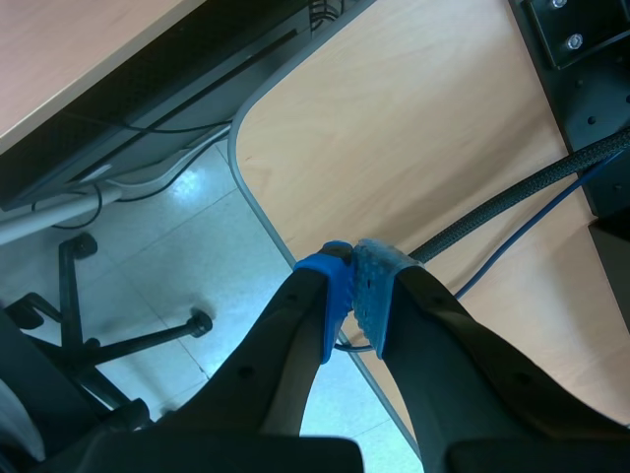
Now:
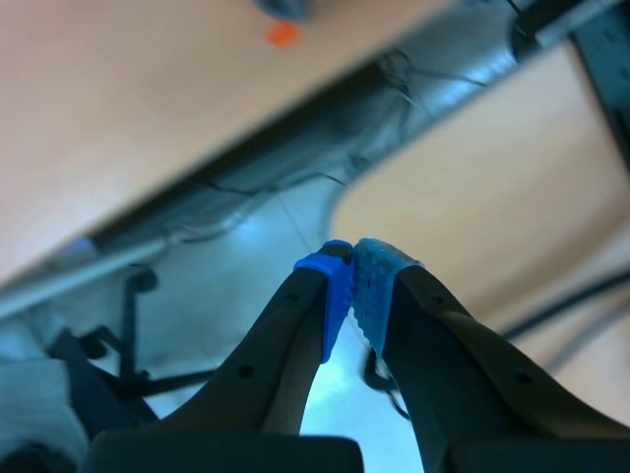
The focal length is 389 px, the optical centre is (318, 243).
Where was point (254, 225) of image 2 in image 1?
[194, 180]
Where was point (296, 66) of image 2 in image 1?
out of view
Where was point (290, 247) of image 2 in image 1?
[235, 201]
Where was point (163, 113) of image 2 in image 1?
out of view
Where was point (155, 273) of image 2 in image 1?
[91, 237]
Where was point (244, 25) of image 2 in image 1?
out of view
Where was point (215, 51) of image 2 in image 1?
out of view
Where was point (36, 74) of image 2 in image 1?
out of view
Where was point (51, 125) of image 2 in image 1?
out of view
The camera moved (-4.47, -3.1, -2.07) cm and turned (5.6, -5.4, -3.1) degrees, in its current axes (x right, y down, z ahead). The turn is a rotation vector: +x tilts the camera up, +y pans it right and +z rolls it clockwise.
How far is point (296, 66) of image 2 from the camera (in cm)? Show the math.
Match in image 1: out of view, so can't triangulate
Depth ≈ 32.5 cm
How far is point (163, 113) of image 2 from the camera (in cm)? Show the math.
Match in image 1: out of view, so can't triangulate
Depth ≈ 33.9 cm
